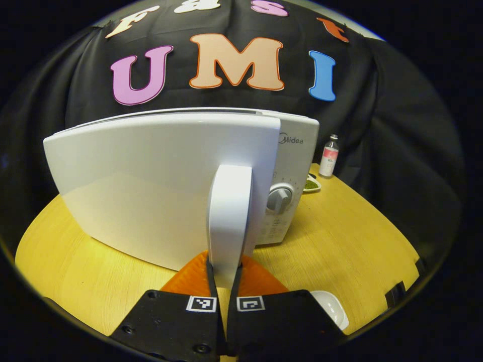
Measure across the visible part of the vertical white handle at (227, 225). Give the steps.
Physical size ≈ 2.1 cm
Endpoints: (207, 223), (245, 228)
Apparent size = √((245 - 207)² + (228 - 223)²) = 38 px
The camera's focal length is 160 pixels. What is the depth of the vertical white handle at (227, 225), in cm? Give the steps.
Distance from the camera = focal length × physical size / apparent size = 160 × 2.1 / 38 = 8.8 cm
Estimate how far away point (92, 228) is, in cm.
18.3
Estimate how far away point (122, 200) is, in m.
0.131
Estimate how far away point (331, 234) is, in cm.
28.6
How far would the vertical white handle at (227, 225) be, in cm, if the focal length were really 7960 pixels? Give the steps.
Distance from the camera = focal length × physical size / apparent size = 7960 × 2.1 / 38 = 439.9 cm
